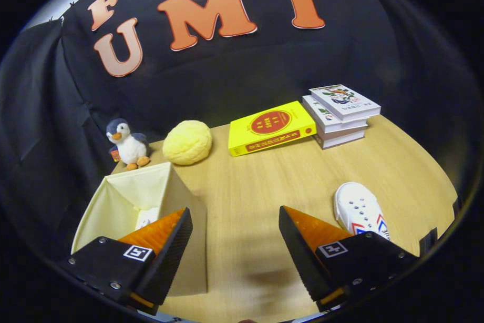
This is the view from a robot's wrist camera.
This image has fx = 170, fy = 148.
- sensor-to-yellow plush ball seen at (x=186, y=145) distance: 490 millimetres
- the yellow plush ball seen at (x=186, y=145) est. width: 150 millimetres
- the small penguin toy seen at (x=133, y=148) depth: 595 millimetres
